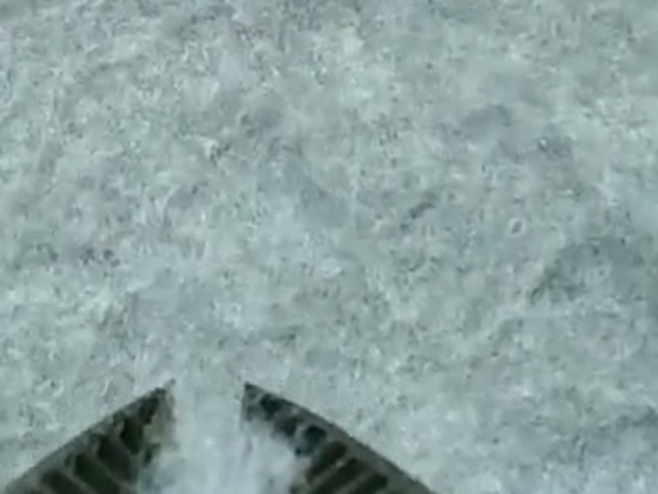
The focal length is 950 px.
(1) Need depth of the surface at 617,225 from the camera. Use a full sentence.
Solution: Measured from the camera, the surface at 617,225 is 0.190 m away.
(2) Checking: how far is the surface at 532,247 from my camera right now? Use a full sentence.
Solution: From the lens, the surface at 532,247 is about 0.189 m away.
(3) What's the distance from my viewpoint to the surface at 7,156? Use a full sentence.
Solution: Relative to the camera, the surface at 7,156 sits at a depth of 0.192 m.
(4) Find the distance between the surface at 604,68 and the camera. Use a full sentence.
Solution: In camera coordinates, the surface at 604,68 has a depth of 0.202 m.
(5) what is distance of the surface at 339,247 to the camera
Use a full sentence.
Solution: The distance between the camera and the surface at 339,247 comes out to 0.189 m.
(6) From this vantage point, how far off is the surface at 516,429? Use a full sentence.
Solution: From the viewpoint of this photo, the surface at 516,429 is 0.178 m away.
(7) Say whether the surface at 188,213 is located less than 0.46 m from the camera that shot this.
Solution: yes
